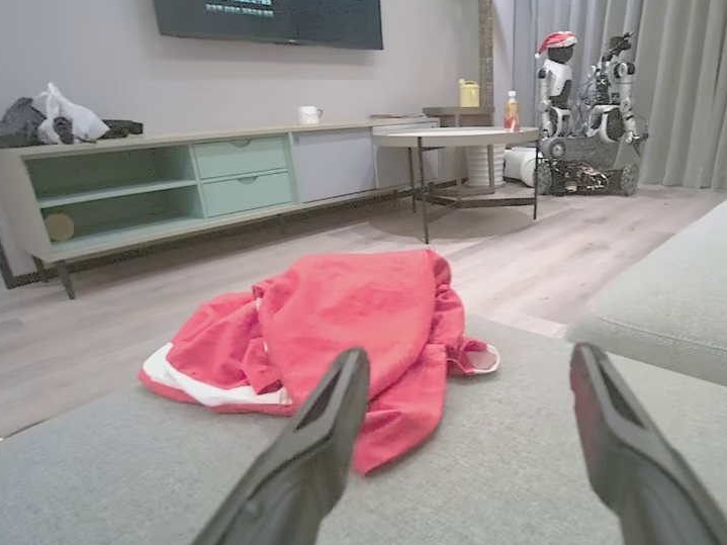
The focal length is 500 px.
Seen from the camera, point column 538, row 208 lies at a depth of 2.81 m.
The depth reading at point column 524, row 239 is 2.19 m.
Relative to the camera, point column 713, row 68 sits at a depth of 2.93 m.
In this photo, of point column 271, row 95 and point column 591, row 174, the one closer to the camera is point column 271, row 95.
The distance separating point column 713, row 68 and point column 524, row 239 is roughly 2.04 m.
